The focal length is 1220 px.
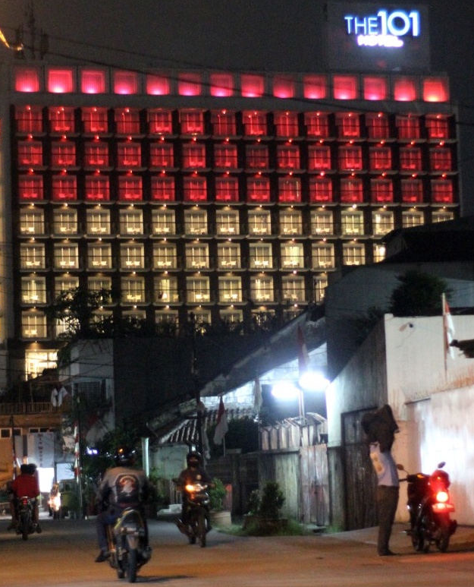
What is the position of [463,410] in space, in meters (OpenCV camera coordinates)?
(3.59, 1.86, 19.43)

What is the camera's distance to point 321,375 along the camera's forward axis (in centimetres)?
3589

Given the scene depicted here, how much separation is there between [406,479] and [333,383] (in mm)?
11546

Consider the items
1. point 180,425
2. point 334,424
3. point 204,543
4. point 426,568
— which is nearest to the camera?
point 426,568

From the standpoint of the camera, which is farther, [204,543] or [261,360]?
[261,360]

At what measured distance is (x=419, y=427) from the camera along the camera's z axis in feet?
72.3

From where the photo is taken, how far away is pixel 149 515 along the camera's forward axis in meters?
38.9

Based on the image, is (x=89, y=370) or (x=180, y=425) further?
(x=89, y=370)

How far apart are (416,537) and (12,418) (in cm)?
5861

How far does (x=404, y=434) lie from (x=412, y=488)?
19.4ft

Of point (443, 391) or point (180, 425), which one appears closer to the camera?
point (443, 391)

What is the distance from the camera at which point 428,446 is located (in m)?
21.4

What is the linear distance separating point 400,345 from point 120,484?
1036cm

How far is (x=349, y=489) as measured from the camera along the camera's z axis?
26125 millimetres

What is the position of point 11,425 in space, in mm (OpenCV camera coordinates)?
(-13687, 8020, 74378)

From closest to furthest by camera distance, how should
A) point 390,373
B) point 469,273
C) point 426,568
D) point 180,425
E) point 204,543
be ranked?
point 426,568 < point 204,543 < point 390,373 < point 180,425 < point 469,273

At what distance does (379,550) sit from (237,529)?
33.2 feet

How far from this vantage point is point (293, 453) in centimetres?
3143

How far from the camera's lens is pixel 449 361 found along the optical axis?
23.3 metres

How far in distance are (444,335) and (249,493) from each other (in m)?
13.9

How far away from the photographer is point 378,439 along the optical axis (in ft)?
54.3

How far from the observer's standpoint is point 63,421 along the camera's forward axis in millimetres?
67370

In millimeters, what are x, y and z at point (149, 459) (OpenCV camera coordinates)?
(-3623, 6809, 50382)
